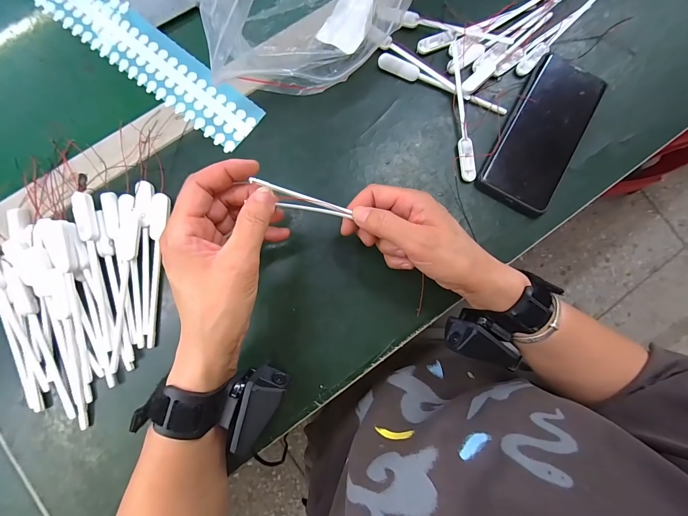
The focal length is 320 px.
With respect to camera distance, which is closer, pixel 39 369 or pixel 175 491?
pixel 175 491

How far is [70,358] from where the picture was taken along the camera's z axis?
11.15 inches

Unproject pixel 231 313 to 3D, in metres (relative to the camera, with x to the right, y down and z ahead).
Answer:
(-0.074, 0.037, 0.209)

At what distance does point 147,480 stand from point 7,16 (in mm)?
478

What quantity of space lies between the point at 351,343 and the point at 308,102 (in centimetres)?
25.3

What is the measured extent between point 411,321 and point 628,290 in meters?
1.20

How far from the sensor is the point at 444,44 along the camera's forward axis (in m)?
0.34

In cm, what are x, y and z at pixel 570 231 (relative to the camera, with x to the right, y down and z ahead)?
(77.5, -9.2, 108.1)

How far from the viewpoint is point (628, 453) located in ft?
0.70

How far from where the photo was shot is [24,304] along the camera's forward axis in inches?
11.20

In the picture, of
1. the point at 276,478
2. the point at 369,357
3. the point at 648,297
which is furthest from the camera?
the point at 648,297

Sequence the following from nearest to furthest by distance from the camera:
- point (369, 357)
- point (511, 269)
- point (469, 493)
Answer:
point (469, 493) < point (511, 269) < point (369, 357)

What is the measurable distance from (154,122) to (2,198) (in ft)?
0.53

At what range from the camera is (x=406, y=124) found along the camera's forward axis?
1.099 feet

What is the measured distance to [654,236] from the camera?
3.593 ft

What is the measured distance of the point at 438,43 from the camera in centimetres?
33.9

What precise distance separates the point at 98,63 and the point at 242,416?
1.245ft

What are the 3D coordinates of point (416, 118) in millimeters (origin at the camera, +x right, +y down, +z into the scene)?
(76, -148, 335)

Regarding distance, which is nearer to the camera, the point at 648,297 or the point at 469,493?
the point at 469,493

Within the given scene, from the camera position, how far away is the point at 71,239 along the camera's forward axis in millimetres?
279

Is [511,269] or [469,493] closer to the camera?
[469,493]

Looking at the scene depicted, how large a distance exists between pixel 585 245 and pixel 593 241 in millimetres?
32

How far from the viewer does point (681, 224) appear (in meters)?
1.10
